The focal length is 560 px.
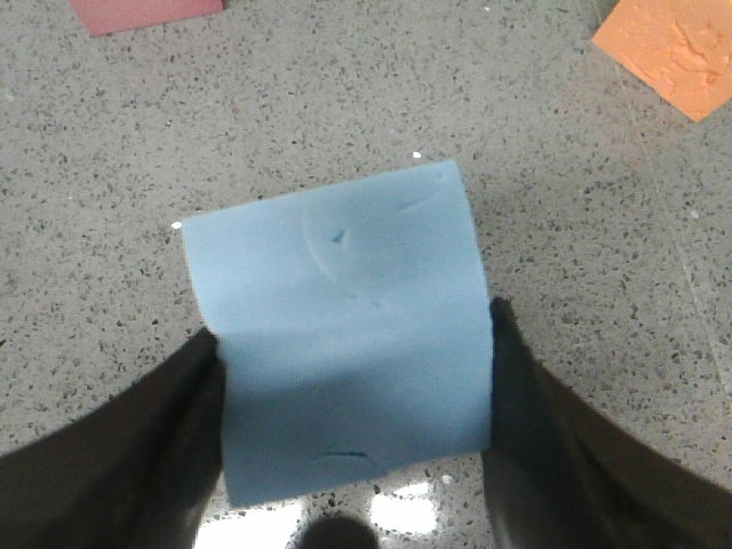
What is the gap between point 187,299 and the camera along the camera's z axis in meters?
0.229

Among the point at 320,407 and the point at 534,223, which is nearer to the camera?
the point at 320,407

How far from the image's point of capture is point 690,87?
0.247m

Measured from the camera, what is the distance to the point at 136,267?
23.1 centimetres

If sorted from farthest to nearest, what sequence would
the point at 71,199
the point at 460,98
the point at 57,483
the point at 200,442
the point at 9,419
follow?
the point at 460,98, the point at 71,199, the point at 9,419, the point at 200,442, the point at 57,483

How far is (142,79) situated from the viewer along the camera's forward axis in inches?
9.91

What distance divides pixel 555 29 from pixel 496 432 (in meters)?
0.223

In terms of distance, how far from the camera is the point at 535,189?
0.815 ft

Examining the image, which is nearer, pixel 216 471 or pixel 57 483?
pixel 57 483

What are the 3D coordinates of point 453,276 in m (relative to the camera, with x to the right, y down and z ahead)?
(0.017, 0.005, 0.109)

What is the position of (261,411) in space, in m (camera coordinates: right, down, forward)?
(-0.020, 0.031, 0.107)

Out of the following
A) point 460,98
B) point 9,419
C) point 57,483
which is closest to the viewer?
point 57,483

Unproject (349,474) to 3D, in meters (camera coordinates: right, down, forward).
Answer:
(-0.003, 0.045, 0.112)

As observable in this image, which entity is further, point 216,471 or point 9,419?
point 9,419

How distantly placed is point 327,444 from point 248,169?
0.159 meters

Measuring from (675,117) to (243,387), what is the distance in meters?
0.242

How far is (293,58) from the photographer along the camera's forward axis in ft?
0.847

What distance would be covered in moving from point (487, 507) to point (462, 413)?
18 mm

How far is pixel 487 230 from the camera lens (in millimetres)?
243

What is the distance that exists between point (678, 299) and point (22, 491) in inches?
9.67

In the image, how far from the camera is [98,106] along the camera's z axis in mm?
248

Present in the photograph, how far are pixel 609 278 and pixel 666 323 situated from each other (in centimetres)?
2.9

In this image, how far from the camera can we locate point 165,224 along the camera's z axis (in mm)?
236
